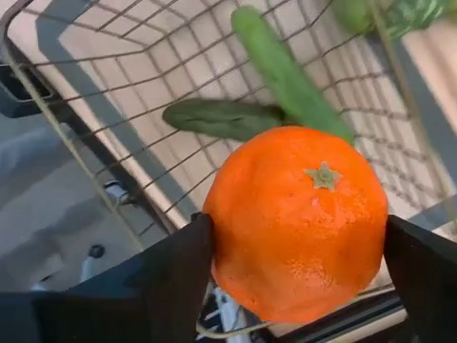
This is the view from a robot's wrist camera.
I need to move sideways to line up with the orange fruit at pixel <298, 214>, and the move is 0.3cm to the left.
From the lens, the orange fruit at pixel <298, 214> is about 9.1cm away.
